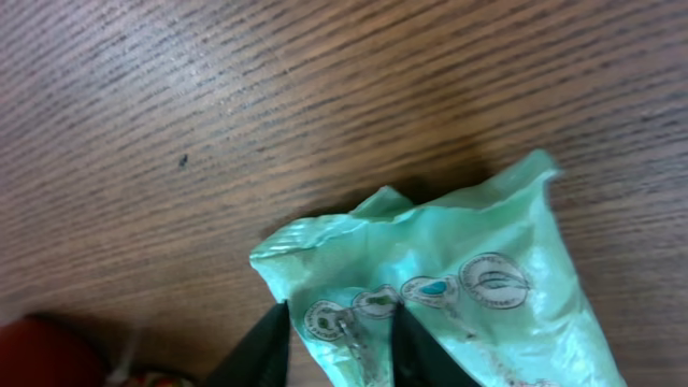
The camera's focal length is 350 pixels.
depth at the surface at <438, 350>:
3 inches
the surface at <526, 111> camera range:
3 inches
depth of the surface at <206, 60>:
3 inches
estimated 3D distance, the surface at <387, 323> to the surface at <438, 350>:
1 inch
straight-line distance the surface at <323, 346> to the surface at <206, 60>:
3 inches
